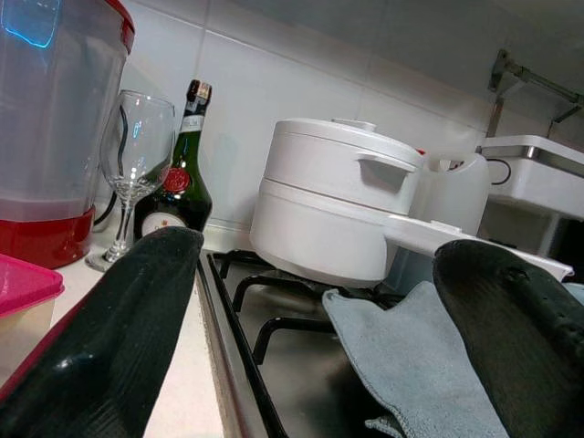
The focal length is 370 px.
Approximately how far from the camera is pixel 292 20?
58.4 cm

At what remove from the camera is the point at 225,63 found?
564mm

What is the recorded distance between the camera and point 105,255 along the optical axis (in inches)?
16.48

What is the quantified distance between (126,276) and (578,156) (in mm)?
816

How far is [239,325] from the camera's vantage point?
307 millimetres

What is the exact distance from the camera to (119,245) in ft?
1.413

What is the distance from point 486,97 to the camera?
0.737 m

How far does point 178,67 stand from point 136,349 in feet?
1.830

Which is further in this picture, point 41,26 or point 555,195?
point 555,195

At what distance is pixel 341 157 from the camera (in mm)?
382

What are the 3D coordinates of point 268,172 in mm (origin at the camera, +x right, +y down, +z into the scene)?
(-27, -50, 439)

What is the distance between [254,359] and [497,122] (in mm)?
736

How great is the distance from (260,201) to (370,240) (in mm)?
139

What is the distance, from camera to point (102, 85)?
0.368 m

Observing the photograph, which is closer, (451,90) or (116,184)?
(116,184)

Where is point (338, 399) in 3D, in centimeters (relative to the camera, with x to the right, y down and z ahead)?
(3.0, 11.7, 23.3)

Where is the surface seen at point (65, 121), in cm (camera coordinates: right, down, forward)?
(-20.8, -8.6, 33.7)

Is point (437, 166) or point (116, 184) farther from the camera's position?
point (437, 166)

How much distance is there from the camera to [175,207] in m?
0.462

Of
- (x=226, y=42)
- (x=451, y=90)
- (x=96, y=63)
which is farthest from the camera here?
(x=451, y=90)

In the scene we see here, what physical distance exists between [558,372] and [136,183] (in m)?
0.432

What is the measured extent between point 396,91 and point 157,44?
1.350 feet

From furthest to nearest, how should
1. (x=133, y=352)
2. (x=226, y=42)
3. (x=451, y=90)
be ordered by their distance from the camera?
(x=451, y=90) → (x=226, y=42) → (x=133, y=352)
